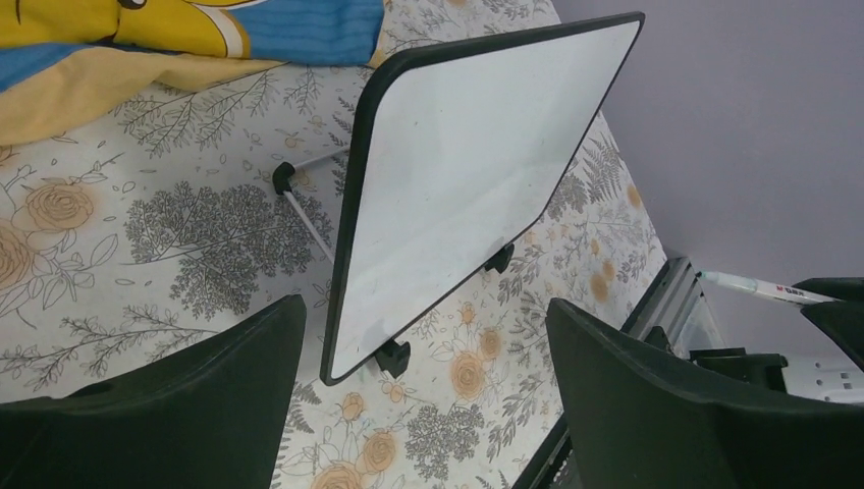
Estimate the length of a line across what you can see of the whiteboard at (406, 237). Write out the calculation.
True size ≈ 21.9 cm
Opposite edges: (327, 385), (519, 30)
Size in the image = sqrt((519 - 327)^2 + (385 - 30)^2) = 404 px
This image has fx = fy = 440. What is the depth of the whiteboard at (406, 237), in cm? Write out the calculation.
Distance = focal length * true size / size in the image = 440 * 21.9 / 404 = 23.9 cm
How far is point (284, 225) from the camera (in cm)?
31.3
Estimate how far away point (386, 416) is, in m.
0.328
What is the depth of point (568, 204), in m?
0.563
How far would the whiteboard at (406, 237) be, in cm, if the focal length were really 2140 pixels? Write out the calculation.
Distance = focal length * true size / size in the image = 2140 * 21.9 / 404 = 116.0 cm
